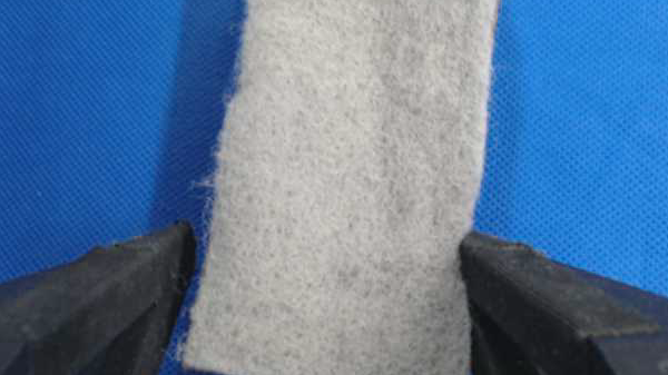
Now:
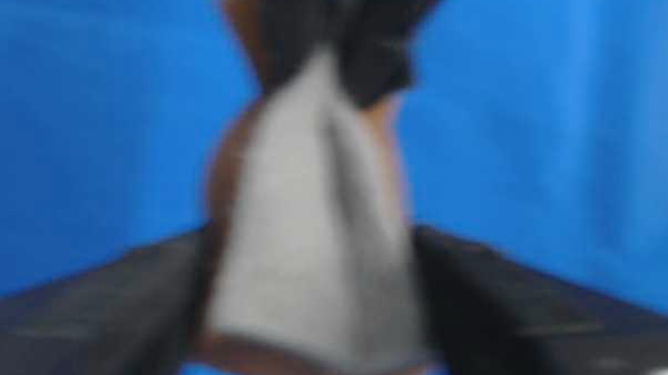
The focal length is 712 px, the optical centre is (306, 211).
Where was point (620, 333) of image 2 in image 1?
on the gripper
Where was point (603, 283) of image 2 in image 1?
out of view
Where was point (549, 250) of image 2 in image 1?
out of view
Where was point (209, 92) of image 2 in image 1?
out of view
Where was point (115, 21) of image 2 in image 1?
out of view
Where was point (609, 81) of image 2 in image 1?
out of view
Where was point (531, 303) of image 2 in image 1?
on the gripper
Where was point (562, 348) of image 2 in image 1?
on the gripper
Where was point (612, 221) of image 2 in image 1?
out of view
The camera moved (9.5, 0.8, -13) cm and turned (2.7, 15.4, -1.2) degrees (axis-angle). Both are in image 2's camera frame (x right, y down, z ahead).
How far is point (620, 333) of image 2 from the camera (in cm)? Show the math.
Match in image 1: it moves with the camera, so can't triangulate
Depth: about 7.8 cm
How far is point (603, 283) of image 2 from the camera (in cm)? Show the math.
Match in image 1: out of view, so can't triangulate
Depth: about 29.1 cm
